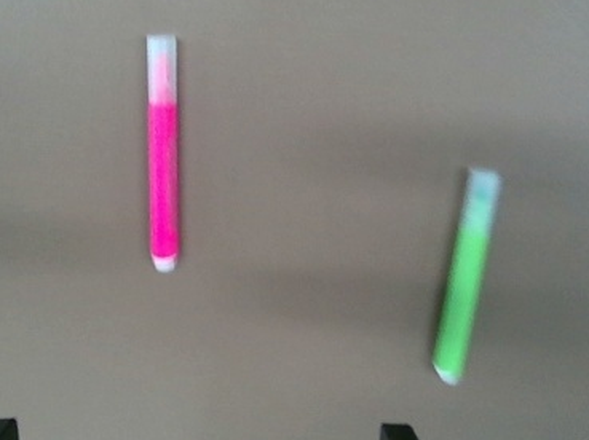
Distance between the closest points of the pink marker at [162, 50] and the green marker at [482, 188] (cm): 16.2
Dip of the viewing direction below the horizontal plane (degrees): 71
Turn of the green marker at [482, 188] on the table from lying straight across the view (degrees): 84
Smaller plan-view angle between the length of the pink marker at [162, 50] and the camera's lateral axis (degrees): 87
